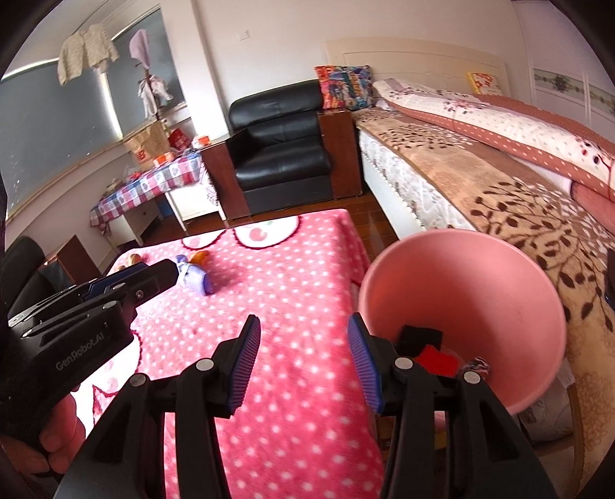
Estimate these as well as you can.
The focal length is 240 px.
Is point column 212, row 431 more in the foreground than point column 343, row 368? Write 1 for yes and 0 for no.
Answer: 1
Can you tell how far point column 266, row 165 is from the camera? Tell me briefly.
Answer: I'd estimate 128.5 cm.
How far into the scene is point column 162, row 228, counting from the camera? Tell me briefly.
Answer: Close to 181.0 cm.
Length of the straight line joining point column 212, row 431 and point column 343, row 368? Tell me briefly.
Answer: That's roughly 15.3 cm.
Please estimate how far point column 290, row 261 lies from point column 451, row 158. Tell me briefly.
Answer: 49.2 cm or so.
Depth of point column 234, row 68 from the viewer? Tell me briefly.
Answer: Estimated at 138.4 cm.
